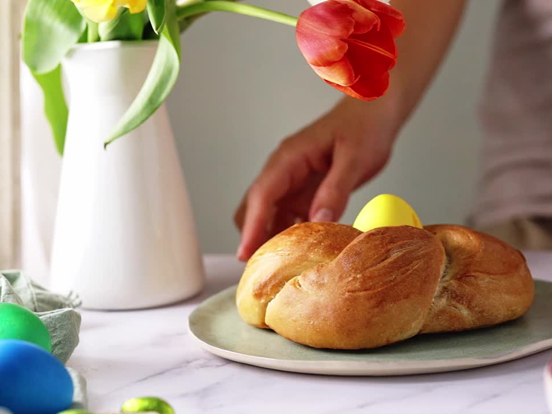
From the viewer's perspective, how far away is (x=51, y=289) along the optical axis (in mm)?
715

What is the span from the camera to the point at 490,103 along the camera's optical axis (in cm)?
126

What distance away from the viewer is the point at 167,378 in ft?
1.69

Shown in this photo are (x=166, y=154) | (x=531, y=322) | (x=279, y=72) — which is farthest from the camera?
(x=279, y=72)

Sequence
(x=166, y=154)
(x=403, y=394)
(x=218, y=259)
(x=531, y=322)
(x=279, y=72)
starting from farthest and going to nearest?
(x=279, y=72)
(x=218, y=259)
(x=166, y=154)
(x=531, y=322)
(x=403, y=394)

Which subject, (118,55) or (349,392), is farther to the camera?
(118,55)

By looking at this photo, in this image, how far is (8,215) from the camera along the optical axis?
91 centimetres

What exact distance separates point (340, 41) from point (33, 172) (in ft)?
1.75

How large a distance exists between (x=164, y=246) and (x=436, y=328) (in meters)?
0.26

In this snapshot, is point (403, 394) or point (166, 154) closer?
point (403, 394)

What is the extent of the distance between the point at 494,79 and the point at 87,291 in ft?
2.75

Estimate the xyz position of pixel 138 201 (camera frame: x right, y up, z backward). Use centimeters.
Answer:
(-12, 0, -68)

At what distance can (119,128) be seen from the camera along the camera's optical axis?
586 millimetres

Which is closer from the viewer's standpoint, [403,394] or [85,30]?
[403,394]

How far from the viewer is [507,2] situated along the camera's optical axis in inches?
48.4

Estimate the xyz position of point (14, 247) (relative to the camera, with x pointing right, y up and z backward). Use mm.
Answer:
(-311, -48, -926)

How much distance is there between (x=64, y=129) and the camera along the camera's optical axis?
77cm

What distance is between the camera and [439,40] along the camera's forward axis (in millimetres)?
1165

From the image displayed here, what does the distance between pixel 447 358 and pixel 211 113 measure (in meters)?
1.24

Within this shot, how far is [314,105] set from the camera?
1.70 metres

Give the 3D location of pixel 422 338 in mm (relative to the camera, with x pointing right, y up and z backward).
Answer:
(104, -93, -554)

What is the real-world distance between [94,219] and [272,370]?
24cm

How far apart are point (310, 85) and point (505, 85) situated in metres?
0.54
